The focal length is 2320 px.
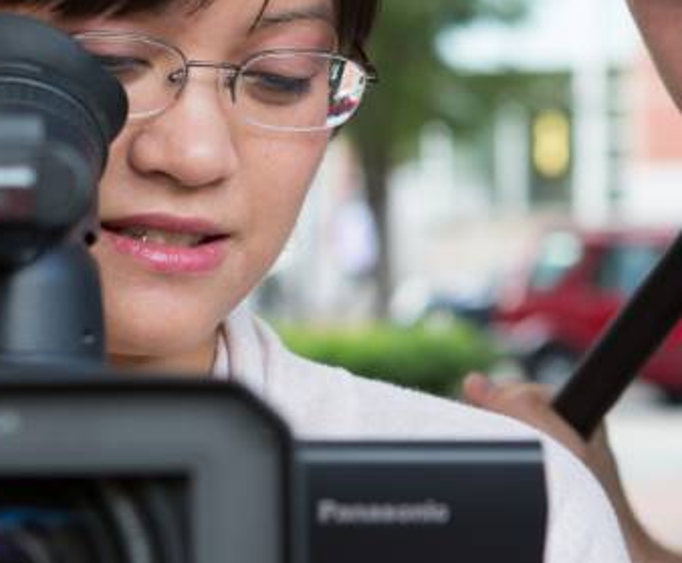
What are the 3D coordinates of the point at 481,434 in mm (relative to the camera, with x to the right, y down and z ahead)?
(139, 152, 2307)

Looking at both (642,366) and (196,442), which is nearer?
(196,442)

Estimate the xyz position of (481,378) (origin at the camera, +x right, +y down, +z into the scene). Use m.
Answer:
(0.18, 0.12, 2.93)

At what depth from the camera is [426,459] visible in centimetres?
160

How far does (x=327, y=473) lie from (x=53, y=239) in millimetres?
245

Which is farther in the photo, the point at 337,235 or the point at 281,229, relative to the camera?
the point at 337,235

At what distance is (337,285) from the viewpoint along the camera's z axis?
31920 millimetres

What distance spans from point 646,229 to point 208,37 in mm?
18731

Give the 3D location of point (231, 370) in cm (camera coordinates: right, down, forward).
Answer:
(-12, 9, 243)

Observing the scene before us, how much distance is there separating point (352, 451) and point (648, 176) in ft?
115

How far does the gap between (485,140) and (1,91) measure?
64.5ft

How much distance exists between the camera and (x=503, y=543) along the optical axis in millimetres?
1622

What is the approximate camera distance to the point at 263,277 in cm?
233

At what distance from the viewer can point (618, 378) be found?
2963 mm

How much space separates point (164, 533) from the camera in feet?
4.78

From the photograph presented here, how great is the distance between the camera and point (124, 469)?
1.42 m

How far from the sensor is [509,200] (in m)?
38.5

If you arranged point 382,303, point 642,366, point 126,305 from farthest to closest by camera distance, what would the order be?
point 382,303
point 642,366
point 126,305

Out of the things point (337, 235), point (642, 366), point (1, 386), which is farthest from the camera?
point (337, 235)

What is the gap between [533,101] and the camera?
20.6 metres

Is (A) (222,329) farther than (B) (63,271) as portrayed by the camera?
Yes

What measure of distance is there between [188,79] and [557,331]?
17.9 metres

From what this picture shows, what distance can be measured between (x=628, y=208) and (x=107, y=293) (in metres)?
35.0
